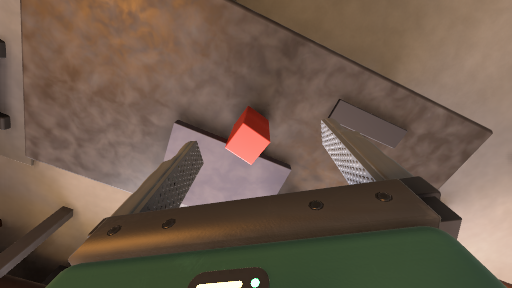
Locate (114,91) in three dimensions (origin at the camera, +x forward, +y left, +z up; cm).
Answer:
(47.0, 32.3, 12.0)

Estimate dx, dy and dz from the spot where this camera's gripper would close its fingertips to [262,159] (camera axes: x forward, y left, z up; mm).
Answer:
(314, -13, -39)

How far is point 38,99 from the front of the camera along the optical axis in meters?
0.484

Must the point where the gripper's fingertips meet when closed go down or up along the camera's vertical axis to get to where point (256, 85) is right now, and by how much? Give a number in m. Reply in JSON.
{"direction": "up", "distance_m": 0.128}

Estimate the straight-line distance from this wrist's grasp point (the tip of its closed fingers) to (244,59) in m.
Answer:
0.306

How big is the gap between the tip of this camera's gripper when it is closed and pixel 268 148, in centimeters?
33.1

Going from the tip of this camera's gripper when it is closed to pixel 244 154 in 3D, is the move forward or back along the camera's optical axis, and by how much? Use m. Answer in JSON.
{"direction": "forward", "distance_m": 0.193}

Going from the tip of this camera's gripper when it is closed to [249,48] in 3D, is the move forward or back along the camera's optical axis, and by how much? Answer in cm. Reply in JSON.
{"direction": "forward", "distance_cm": 24.0}

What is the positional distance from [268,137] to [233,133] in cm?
6.6

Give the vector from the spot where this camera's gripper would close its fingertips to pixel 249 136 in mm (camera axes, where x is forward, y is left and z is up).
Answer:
(178, 14, 12)

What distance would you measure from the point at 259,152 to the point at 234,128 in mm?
86

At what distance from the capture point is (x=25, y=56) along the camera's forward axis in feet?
1.464

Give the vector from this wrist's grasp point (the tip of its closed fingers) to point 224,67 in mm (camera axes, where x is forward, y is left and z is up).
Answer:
(256, 70, 162)

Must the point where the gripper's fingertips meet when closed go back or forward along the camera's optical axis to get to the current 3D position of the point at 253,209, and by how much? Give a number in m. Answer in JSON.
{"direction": "back", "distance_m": 0.116}

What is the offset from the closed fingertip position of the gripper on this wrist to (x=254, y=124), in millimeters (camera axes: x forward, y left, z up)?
(200, 6, 35)

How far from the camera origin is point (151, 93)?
46.9 centimetres

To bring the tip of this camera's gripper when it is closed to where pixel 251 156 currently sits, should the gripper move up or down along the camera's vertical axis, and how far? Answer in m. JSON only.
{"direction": "down", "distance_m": 0.024}

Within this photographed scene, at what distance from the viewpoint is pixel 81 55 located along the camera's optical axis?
17.39 inches

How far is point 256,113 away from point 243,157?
125 millimetres

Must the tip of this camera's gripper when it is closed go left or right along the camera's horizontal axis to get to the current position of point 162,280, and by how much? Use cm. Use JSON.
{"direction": "left", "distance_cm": 2.6}
